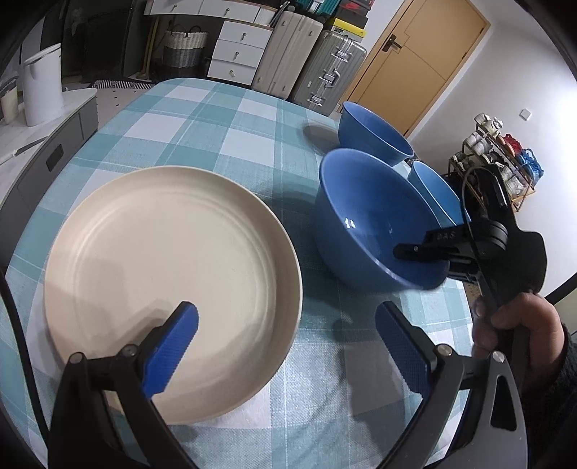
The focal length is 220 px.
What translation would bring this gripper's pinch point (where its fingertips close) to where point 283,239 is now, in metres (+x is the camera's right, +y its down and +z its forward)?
(-0.002, -0.035, 0.042)

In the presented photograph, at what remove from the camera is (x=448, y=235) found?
15.6 cm

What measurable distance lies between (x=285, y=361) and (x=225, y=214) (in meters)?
0.136

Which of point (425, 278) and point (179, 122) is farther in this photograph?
point (179, 122)

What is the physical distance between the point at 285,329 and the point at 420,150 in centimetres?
256.7

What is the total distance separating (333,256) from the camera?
0.609 feet

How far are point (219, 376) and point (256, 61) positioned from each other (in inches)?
66.25

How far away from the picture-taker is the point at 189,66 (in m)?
1.144

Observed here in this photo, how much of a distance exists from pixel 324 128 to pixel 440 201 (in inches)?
11.61

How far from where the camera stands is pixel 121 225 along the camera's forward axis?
0.484ft

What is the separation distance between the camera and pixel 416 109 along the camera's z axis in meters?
1.792

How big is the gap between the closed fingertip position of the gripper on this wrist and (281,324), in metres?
0.030

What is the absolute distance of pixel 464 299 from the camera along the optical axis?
318 millimetres

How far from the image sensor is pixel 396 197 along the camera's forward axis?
10.31 inches

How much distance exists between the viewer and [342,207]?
0.255m

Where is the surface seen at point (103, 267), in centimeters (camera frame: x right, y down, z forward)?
(-14.3, 2.2, 12.8)

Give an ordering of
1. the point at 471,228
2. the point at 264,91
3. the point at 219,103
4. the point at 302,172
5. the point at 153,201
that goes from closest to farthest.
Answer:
the point at 471,228 → the point at 153,201 → the point at 302,172 → the point at 219,103 → the point at 264,91

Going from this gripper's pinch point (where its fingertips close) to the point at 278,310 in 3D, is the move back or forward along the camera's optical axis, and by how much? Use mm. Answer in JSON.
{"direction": "forward", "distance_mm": 25}

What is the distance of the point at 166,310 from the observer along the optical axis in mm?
137

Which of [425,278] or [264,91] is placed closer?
[425,278]

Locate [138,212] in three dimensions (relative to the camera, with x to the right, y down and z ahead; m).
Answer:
(-0.127, -0.023, 0.159)

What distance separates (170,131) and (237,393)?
0.318 m

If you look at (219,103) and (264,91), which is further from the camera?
(264,91)

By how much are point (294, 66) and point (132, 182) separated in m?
1.558

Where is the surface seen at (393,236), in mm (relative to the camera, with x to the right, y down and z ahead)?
(141, -4, 266)

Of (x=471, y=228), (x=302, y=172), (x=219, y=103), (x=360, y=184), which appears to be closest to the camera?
(x=471, y=228)

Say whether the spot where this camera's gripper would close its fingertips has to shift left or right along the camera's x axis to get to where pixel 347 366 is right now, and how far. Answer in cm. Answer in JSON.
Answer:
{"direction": "right", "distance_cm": 5.8}
